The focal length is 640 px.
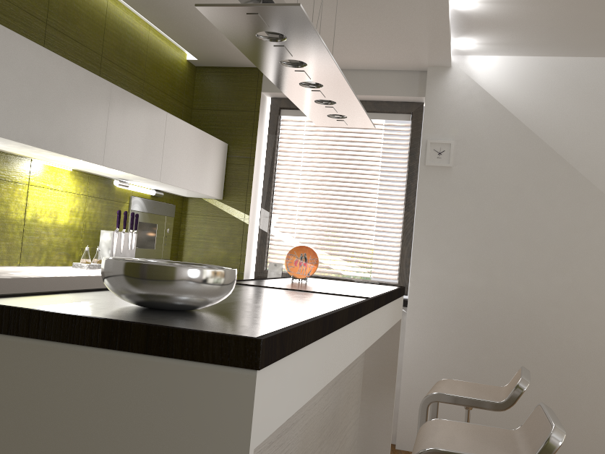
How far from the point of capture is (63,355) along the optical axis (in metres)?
1.19

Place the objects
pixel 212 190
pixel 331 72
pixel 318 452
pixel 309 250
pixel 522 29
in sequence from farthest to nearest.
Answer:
1. pixel 212 190
2. pixel 522 29
3. pixel 309 250
4. pixel 318 452
5. pixel 331 72

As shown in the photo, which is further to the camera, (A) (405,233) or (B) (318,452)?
(A) (405,233)

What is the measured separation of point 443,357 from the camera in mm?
4371

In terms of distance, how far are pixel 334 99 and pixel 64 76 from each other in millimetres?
1229

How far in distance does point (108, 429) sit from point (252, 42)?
1441mm

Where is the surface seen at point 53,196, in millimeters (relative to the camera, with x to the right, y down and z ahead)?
(-1337, -161, 3433)

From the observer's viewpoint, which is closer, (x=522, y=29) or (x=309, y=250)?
(x=309, y=250)

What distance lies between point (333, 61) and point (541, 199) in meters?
2.49

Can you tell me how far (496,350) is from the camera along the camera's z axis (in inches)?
169

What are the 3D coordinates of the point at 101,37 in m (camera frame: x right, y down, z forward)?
(-1.18, -1.11, 3.75)

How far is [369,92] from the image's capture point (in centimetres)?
472

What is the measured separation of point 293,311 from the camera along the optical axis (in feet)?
5.60

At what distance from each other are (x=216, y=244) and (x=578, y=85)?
2.80 metres

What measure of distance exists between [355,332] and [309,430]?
62cm

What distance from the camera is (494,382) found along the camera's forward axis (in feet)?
14.1

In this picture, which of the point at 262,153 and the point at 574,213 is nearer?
the point at 574,213

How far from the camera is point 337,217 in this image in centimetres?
491

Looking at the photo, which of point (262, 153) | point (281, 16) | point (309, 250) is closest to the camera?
point (281, 16)

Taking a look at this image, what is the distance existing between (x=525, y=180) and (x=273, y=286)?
7.64 feet

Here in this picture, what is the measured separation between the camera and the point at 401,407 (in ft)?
14.5

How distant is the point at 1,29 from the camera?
2.50 metres

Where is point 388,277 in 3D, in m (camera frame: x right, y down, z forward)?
(0.64, 0.38, 4.80)
